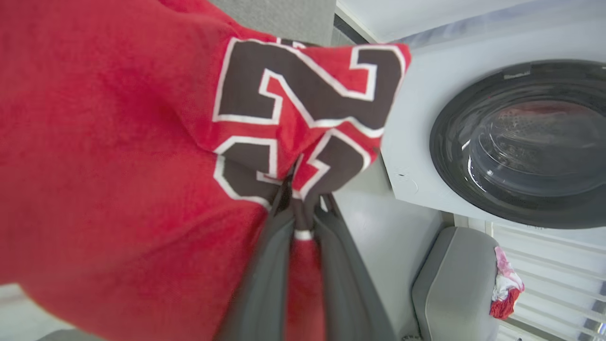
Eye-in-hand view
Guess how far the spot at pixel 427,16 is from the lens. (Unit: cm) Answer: 57.9 cm
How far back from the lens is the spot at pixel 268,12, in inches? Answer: 6.7 in
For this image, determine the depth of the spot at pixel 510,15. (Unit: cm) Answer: 48.0 cm
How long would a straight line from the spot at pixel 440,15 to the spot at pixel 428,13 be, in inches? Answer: 1.2 in
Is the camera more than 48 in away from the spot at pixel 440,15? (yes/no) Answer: No
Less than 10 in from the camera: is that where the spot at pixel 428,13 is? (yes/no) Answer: No
